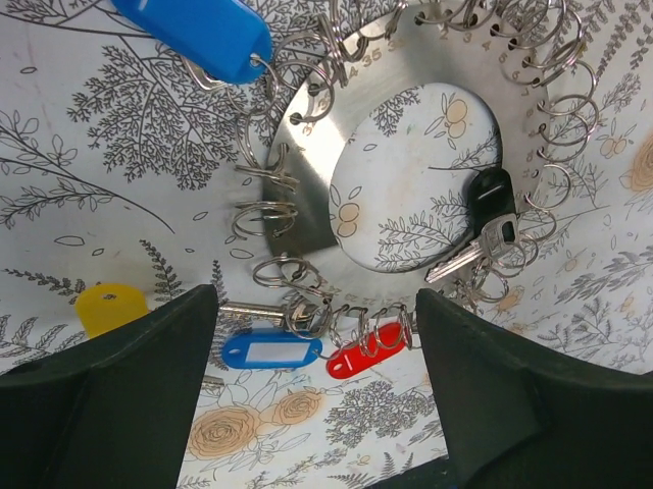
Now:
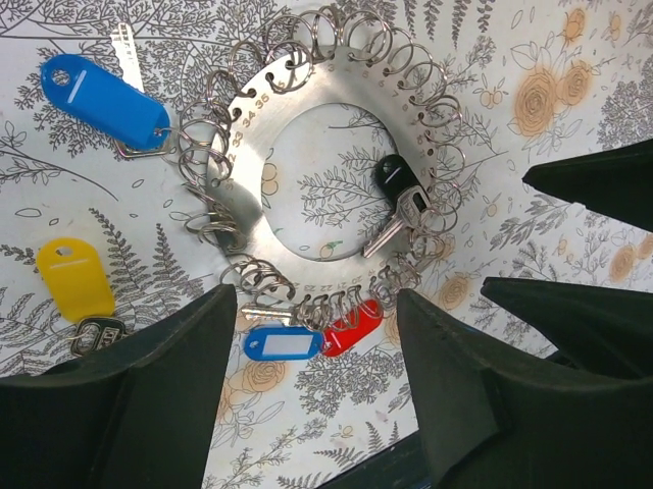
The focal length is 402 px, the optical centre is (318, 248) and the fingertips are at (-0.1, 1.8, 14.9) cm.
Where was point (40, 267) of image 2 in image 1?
[78, 304]
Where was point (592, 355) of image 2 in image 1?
out of view
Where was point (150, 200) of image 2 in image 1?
[211, 234]
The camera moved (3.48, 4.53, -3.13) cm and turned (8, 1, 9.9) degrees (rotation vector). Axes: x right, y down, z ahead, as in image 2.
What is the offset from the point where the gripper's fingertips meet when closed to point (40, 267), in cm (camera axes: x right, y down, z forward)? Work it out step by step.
Same point in image 1: (78, 304)
Lens distortion: small
With the camera's turn undone = (78, 304) rotated by (-8, -1, -9.9) degrees = (78, 407)
Disparity in y = 407 - 267 = 140 px
Pixels from centre = 407 - 248 = 159 px
Depth = (focal length × move down - pixels from centre × move ahead) / disparity = (402 × 4.53 - 159 × (-3.13)) / 140 = (1821.06 - (-497.67)) / 140 = 2318.73 / 140 = 16.6 cm
Right of the camera ≈ -11.7 cm
Down from the camera ≈ 0.8 cm
From the fingertips = (right, down, depth) - fingertips = (-11.7, 0.8, 16.6) - (-0.1, 1.8, 14.9) = (-11.6, -1.0, 1.7) cm
If I closed now, would that point be between the fingertips? no
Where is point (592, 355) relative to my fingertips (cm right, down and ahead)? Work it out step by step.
Same point in image 1: out of view, so can't triangulate
Estimated depth ≈ 15.7 cm
Right of the camera ≈ 10.9 cm
Down from the camera ≈ 4.2 cm
From the fingertips = (right, down, depth) - fingertips = (10.9, 4.2, 15.7) - (-0.1, 1.8, 14.9) = (11.0, 2.4, 0.8) cm
If I closed now, would that point be between the fingertips? no
